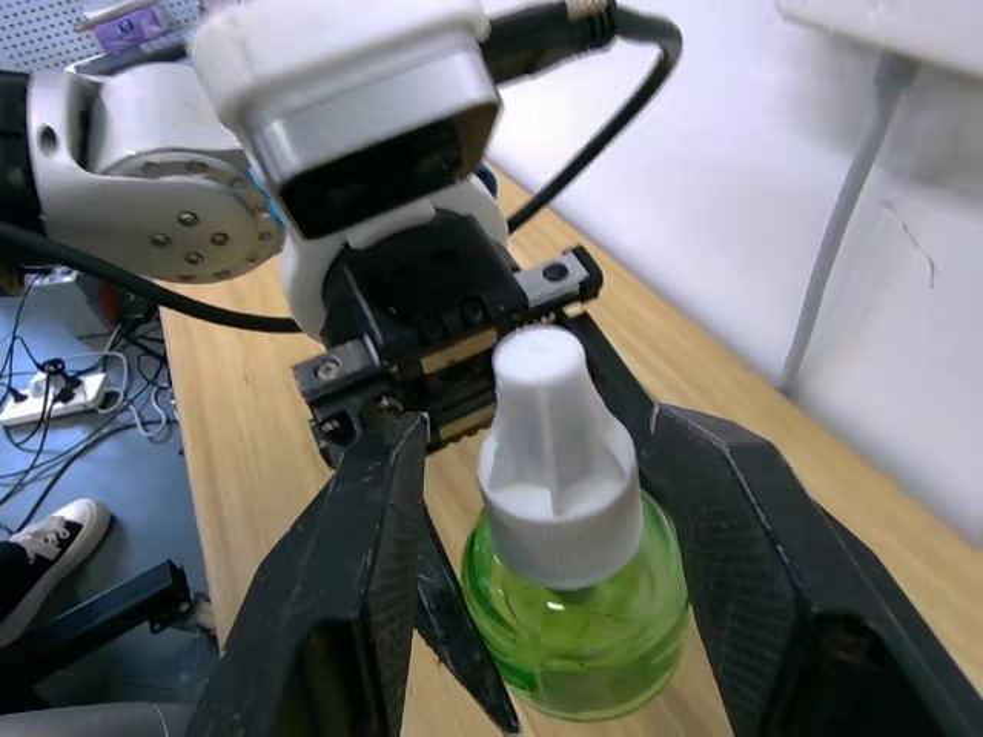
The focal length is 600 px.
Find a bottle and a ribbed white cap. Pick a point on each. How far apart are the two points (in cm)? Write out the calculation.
Bottle: pixel (572, 571), depth: about 9.7 cm
Ribbed white cap: pixel (558, 469), depth: about 9.0 cm
Difference in the image plane: about 1.8 cm
Depth difference = 9.7 - 9.0 = 0.7 cm
Distance = sqrt(difference in the image plane^2 + depth difference^2) = sqrt(1.8^2 + 0.7^2) = 1.9 cm
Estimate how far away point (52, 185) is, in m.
0.17
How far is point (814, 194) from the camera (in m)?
0.27
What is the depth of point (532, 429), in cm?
8.7
